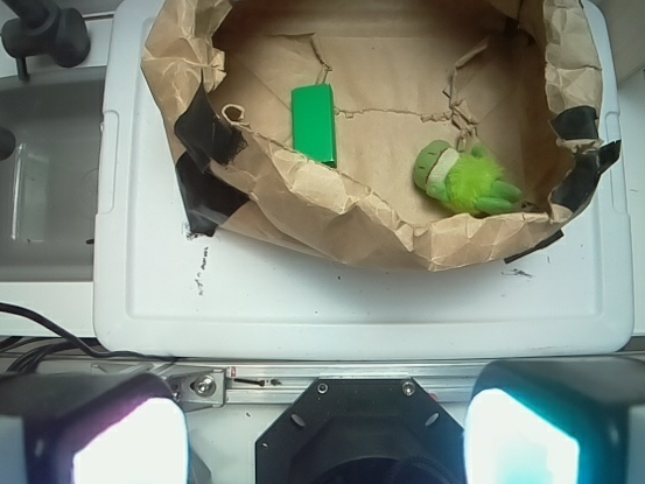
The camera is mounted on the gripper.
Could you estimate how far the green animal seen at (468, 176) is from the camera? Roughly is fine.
I'd say 26 cm.
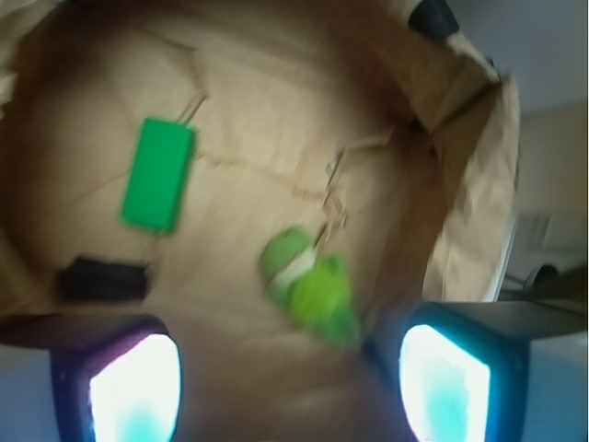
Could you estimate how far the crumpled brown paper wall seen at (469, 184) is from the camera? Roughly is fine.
I'd say 12 cm.
